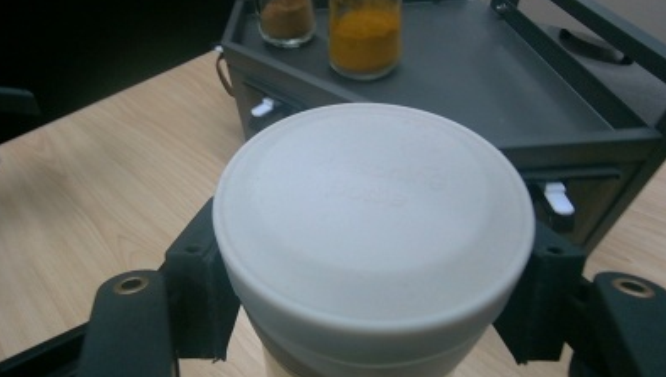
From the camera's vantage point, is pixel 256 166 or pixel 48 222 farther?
pixel 48 222

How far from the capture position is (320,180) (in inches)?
3.05

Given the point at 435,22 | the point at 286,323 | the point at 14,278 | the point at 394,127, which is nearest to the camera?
the point at 286,323

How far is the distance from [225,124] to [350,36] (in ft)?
0.962

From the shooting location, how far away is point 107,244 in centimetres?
39.3

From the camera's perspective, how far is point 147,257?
0.376 m

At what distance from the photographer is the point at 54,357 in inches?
2.51

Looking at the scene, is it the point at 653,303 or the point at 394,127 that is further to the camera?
the point at 394,127

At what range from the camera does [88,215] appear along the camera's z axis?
0.424 meters

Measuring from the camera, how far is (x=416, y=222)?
0.070 m

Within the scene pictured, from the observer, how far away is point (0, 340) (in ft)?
1.042

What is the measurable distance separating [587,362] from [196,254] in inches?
2.98

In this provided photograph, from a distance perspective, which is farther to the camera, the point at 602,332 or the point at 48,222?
the point at 48,222

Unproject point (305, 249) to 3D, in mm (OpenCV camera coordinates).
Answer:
(-5, 11, 65)

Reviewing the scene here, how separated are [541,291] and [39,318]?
0.417 meters

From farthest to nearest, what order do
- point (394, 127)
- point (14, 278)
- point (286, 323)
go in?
point (14, 278) → point (394, 127) → point (286, 323)

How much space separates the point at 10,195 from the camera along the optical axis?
455 millimetres

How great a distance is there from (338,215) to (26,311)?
41.0cm

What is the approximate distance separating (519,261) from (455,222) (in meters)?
0.012

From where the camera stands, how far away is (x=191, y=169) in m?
0.476

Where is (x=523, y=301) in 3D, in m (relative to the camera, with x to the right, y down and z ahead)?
(0.040, 0.024, 0.078)

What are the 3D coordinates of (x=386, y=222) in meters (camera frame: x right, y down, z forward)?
(0.010, 0.006, 0.070)

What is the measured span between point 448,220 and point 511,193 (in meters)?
0.016
